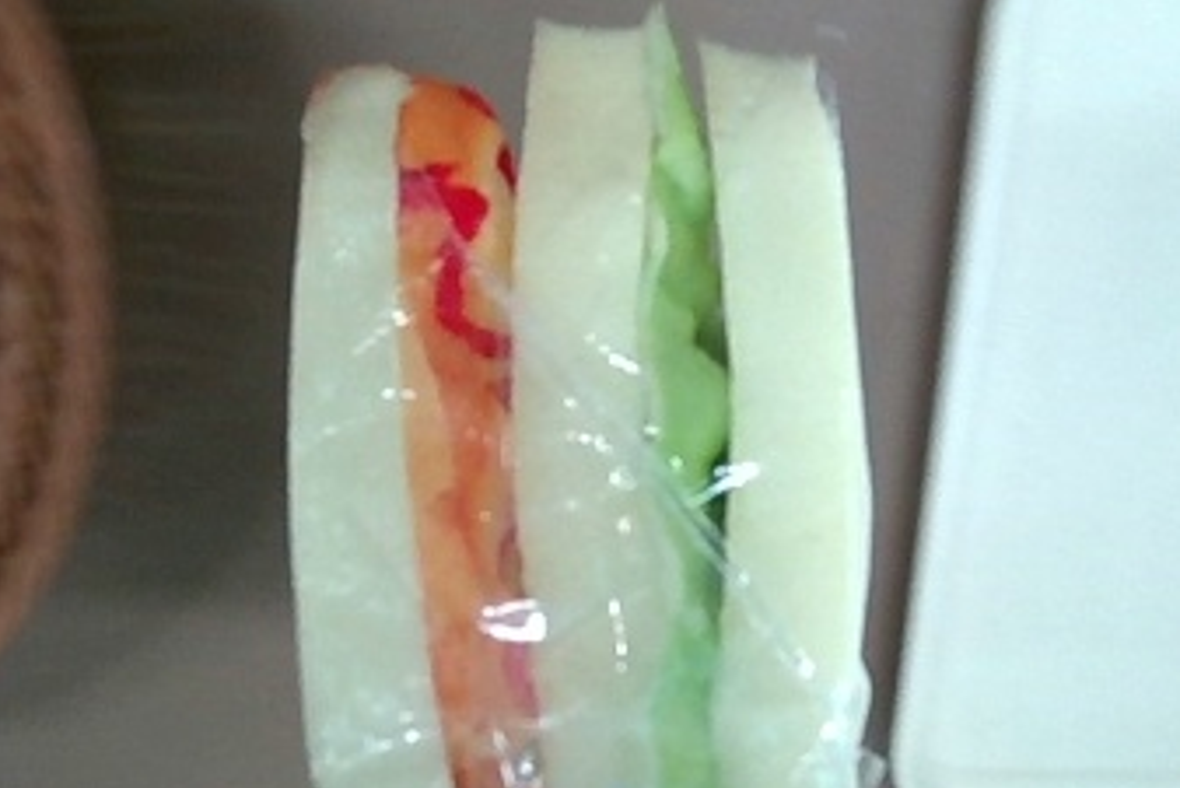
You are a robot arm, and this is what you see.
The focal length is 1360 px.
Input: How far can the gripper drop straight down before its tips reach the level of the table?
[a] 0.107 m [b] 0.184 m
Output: [b] 0.184 m
